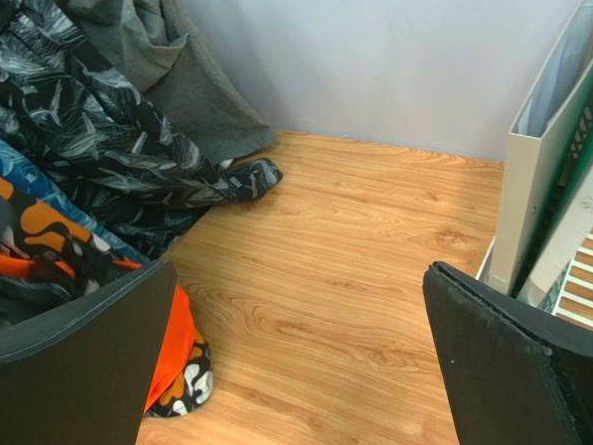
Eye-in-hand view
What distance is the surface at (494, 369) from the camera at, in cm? Roughly 9.5 cm
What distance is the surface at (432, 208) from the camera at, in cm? Roughly 63.8 cm
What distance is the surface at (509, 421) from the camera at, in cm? Roughly 8.8 cm
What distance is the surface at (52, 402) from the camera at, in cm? Roughly 8.0 cm
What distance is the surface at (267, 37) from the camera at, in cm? Roughly 63.8 cm
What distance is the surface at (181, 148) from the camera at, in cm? Roughly 53.2 cm
